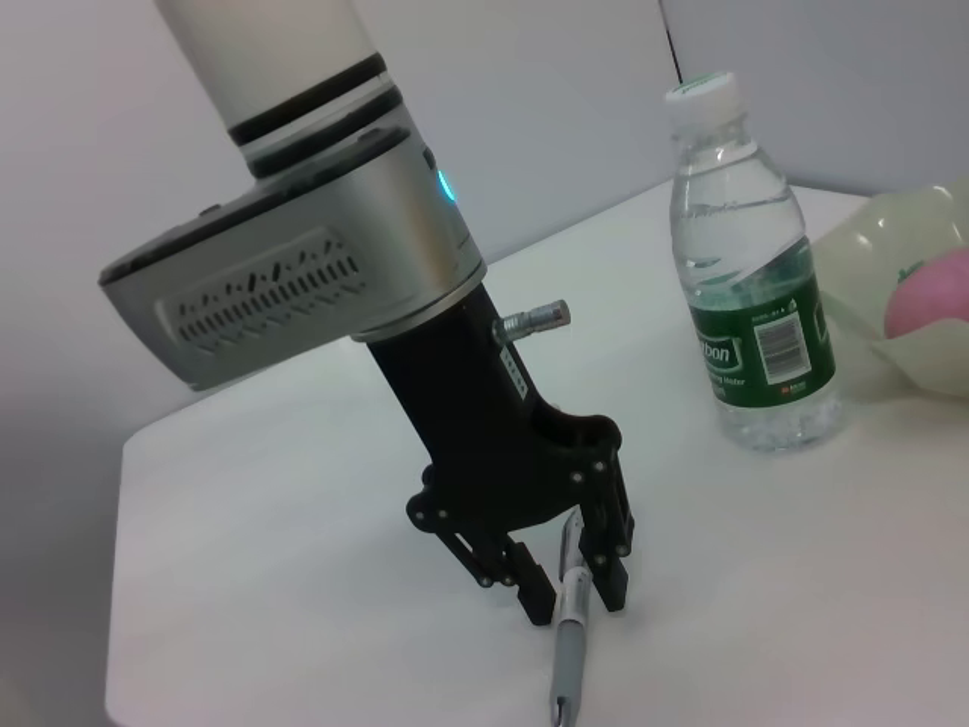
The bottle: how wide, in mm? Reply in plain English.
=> Best guess: 59 millimeters.
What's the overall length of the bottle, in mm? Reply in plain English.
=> It comes to about 179 millimeters.
